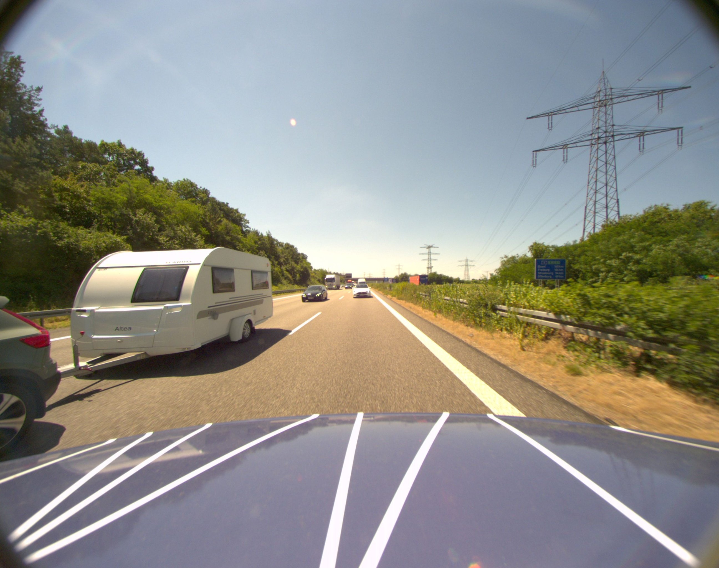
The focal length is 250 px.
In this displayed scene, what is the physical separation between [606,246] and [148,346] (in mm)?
39955

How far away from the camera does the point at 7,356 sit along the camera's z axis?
247 centimetres

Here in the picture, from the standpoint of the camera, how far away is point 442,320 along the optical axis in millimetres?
10183

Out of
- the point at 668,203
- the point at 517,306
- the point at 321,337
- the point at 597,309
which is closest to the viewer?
the point at 597,309

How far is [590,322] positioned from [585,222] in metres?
63.8

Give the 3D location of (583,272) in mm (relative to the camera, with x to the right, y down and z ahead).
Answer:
(30980, -1947, 35209)

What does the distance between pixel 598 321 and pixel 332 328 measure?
7.29m

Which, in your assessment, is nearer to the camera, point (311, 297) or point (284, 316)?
point (284, 316)

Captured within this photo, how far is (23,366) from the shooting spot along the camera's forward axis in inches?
100

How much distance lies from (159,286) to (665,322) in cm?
864

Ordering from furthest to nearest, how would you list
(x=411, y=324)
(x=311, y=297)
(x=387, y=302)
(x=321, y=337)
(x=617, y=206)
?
(x=617, y=206), (x=311, y=297), (x=387, y=302), (x=411, y=324), (x=321, y=337)

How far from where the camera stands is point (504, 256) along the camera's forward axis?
53280 millimetres

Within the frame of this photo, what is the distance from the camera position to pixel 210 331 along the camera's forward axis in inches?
210

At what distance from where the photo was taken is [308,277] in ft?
254

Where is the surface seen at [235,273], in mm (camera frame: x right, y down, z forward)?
(-3249, -359, 6530)

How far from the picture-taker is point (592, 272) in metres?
30.0

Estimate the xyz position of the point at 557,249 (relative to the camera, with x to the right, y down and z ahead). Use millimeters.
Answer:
(27243, -5225, 35037)

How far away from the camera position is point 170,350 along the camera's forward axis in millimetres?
4741

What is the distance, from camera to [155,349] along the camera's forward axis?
4.68 metres

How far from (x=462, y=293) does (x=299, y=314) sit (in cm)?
855

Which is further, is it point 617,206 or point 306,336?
point 617,206

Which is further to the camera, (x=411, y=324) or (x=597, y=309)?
(x=411, y=324)

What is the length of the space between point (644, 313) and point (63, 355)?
301 inches
